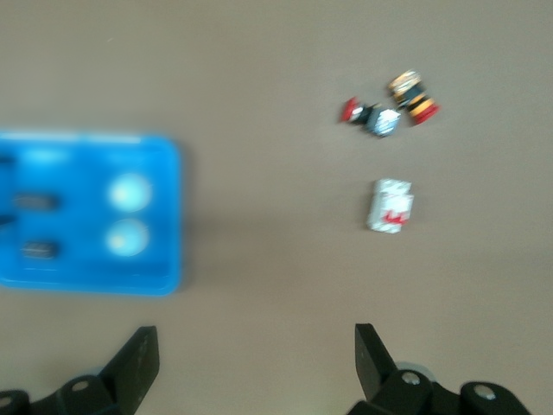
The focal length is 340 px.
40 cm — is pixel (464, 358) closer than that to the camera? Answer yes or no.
no
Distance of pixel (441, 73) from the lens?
51.3 cm
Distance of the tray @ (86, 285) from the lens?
56.4 cm
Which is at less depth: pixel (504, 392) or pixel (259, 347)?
pixel (504, 392)
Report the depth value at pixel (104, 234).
57.9 cm
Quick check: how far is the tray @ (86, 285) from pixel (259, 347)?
31.7 cm
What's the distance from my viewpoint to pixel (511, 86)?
51.0 cm
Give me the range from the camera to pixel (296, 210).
55.7 cm
